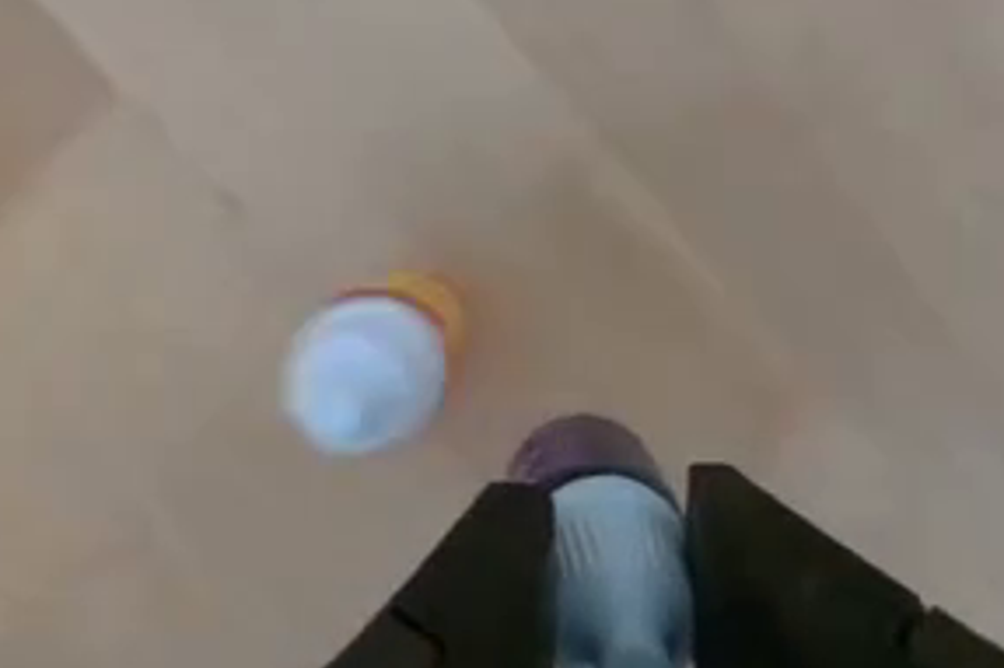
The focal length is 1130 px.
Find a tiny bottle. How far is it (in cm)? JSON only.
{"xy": [379, 340], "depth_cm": 12.7}
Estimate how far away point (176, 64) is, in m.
0.16
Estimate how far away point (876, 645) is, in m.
0.07
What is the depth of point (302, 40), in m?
0.16
